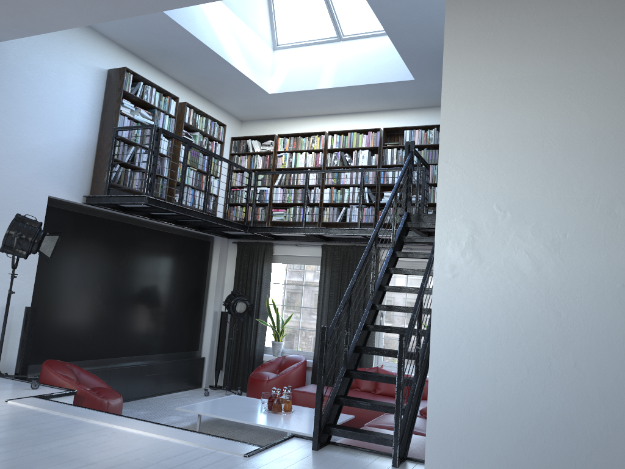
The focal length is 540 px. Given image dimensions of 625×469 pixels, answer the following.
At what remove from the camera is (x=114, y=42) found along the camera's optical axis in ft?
22.4

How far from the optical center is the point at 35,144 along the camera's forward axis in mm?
5823

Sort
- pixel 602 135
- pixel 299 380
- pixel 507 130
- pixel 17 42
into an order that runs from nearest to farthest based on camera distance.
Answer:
pixel 602 135 < pixel 507 130 < pixel 17 42 < pixel 299 380

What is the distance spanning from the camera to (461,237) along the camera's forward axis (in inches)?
121

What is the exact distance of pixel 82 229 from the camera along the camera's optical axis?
6.54 meters

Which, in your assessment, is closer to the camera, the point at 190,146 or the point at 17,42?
the point at 17,42

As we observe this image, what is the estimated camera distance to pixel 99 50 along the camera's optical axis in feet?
21.7

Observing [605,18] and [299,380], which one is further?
[299,380]

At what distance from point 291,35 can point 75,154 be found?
3562 mm

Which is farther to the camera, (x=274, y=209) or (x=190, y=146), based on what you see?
(x=274, y=209)

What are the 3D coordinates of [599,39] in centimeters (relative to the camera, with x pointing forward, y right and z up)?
(297, 157, 95)

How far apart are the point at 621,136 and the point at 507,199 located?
0.65 m

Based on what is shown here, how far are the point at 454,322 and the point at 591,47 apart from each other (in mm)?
1693

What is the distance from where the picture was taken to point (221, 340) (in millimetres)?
8674

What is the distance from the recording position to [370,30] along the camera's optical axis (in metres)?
7.58

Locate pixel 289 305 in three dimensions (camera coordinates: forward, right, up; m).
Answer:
(8.69, -0.38, -1.49)

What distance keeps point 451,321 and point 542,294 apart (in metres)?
0.50

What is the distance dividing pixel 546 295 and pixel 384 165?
5.29 meters

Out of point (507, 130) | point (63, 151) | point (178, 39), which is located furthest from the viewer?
point (178, 39)

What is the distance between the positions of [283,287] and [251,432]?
298 cm

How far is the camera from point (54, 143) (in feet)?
19.8

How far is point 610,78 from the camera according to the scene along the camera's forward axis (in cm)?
291

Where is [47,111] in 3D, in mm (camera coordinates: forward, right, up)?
(5965, -2918, 1117)
